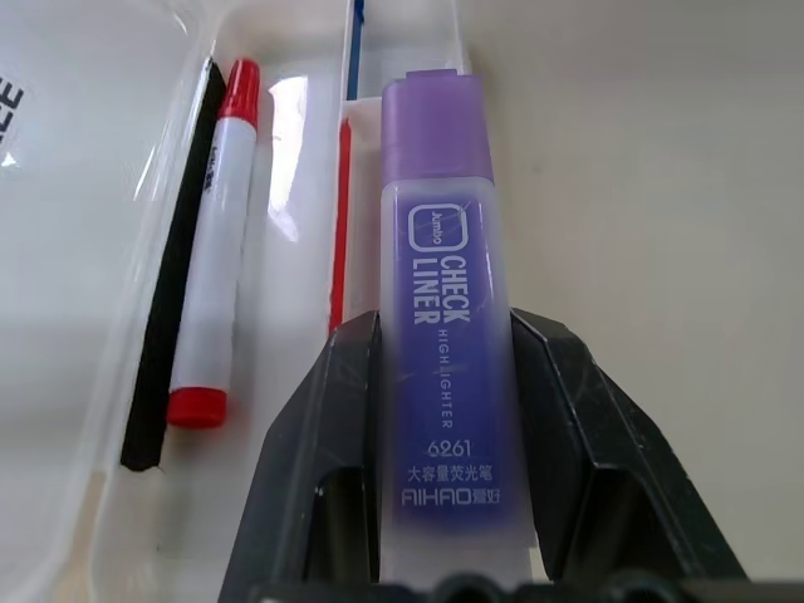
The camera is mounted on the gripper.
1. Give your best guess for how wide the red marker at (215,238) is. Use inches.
0.5 inches.
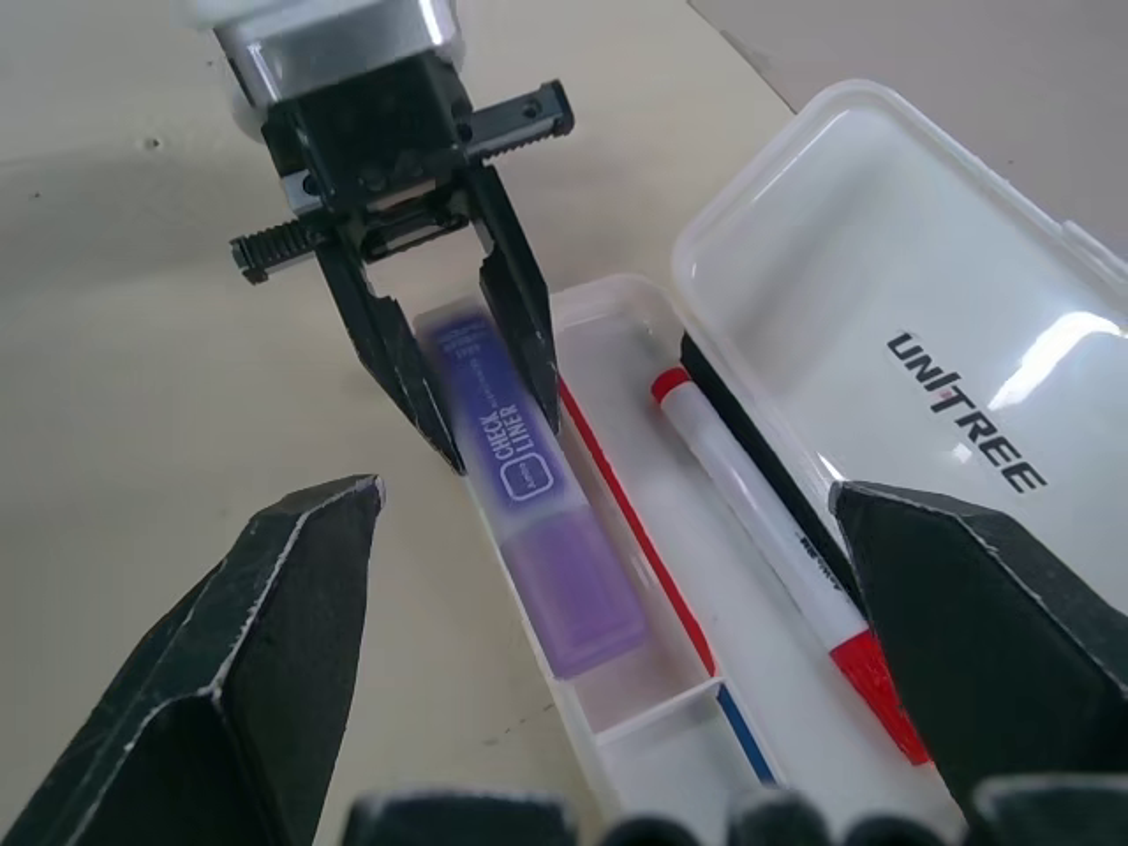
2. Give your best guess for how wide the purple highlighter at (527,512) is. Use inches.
1.0 inches.
